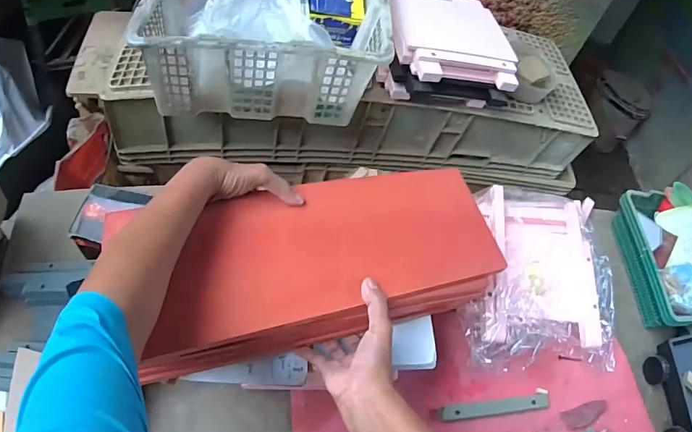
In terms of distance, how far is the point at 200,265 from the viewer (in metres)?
0.402

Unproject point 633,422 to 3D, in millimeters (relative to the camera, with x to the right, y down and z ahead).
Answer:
(482, 341, 577)

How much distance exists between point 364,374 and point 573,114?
2.475 feet

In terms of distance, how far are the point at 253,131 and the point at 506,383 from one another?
611 millimetres

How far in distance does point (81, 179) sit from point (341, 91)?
765 mm

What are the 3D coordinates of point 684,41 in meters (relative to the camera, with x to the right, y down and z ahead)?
(1.499, -0.901, 1.510)

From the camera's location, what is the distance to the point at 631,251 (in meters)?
0.731

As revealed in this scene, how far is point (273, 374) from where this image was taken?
0.484 m

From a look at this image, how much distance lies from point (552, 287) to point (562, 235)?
0.342 feet

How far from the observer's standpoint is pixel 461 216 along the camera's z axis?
537 millimetres

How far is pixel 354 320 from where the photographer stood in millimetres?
430

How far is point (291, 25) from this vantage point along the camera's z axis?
2.056ft

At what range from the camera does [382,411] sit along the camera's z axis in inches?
13.94

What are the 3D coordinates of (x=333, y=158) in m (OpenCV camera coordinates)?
(-0.026, -0.115, 0.892)

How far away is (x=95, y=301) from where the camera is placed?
0.264m

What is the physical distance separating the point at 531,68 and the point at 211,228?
2.292ft

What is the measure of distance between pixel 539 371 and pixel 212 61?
660mm

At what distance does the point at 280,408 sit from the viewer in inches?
21.90
